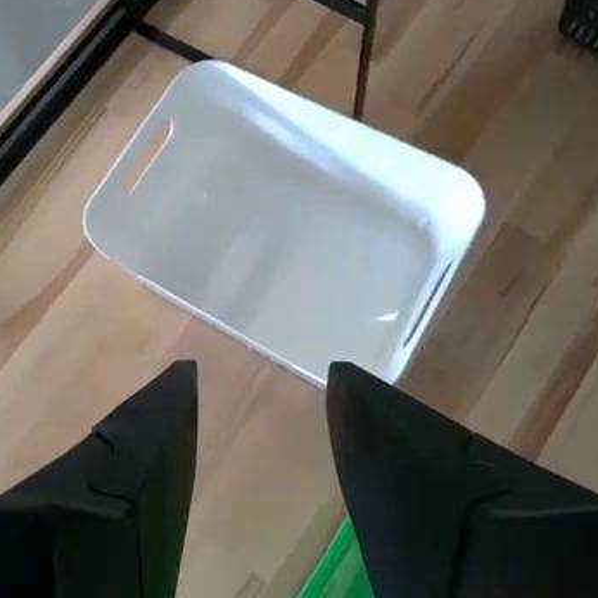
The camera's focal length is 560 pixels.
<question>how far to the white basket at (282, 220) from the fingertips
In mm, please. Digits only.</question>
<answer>293</answer>
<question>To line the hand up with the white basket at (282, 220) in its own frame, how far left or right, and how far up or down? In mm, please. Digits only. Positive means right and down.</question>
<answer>(31, 32)</answer>
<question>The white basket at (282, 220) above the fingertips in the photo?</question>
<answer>yes</answer>
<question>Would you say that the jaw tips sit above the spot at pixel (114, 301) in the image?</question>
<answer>no</answer>
